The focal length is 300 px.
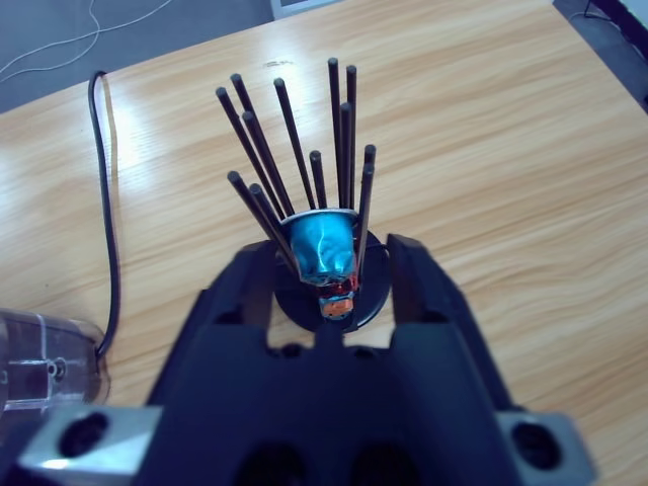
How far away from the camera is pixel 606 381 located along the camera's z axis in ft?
0.801

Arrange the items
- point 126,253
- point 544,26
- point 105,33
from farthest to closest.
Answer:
point 105,33
point 544,26
point 126,253

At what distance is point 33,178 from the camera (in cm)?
33.7

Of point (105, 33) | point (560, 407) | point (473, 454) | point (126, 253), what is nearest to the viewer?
point (473, 454)

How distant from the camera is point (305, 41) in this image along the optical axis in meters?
0.383

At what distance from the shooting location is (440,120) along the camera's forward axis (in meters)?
0.334

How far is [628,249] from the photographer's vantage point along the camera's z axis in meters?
0.278

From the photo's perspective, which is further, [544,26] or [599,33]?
[599,33]

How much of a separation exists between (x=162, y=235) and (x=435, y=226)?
0.275m

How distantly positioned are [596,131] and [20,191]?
0.647 metres

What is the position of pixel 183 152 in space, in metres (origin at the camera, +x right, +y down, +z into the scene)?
(-0.166, -0.118, 0.337)

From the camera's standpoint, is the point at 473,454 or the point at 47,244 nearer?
the point at 473,454

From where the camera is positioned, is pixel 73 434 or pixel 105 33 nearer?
pixel 73 434

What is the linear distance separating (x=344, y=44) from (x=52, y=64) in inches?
76.80

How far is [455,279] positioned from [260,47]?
1.216ft

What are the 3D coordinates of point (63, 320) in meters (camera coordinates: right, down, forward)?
(-0.229, 0.054, 0.252)

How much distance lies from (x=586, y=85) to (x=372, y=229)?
312 millimetres

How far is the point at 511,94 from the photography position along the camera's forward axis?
0.341m

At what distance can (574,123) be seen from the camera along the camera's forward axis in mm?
325

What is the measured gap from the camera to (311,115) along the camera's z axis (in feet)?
1.132

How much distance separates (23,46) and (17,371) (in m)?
2.372

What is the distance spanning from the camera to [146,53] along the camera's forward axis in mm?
1450

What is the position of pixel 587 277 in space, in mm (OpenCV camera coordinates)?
(234, 19, 272)
